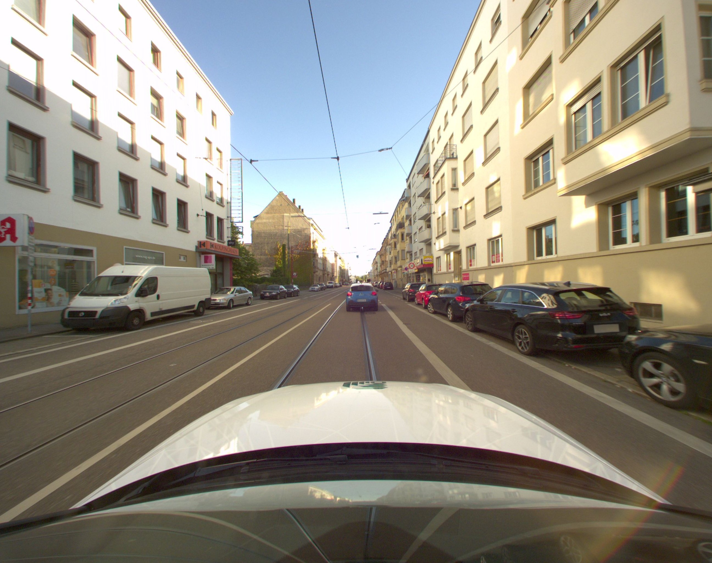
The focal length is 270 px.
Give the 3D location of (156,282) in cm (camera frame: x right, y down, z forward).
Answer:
(-812, 10, 1057)

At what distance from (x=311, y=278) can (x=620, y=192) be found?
60.1 metres

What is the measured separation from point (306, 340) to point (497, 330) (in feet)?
16.5

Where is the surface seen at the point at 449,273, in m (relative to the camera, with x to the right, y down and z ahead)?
(7.75, -0.52, 23.39)

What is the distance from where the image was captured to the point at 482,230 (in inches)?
660

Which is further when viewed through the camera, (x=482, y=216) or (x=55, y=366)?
(x=482, y=216)

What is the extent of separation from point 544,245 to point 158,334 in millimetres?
15098

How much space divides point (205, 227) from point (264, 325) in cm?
1552

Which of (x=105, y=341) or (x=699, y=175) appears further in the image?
(x=105, y=341)

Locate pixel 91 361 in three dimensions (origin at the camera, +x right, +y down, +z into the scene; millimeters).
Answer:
(-5594, 1673, 5523)

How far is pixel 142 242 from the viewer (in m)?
15.0

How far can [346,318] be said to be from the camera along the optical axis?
11440mm

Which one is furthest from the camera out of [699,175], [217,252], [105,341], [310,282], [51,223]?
[310,282]

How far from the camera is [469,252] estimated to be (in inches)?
766

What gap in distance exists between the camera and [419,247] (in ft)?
116

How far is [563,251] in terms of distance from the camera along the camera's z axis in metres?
10.0

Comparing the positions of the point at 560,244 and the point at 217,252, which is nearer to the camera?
the point at 560,244

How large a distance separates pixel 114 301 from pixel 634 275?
53.5 feet

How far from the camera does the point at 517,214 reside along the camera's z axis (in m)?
13.0

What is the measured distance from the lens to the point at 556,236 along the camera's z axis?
35.0 ft

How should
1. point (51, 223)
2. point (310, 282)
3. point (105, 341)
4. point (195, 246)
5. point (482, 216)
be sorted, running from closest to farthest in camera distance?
point (105, 341)
point (51, 223)
point (482, 216)
point (195, 246)
point (310, 282)

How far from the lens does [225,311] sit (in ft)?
51.9

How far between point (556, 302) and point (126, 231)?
61.2ft
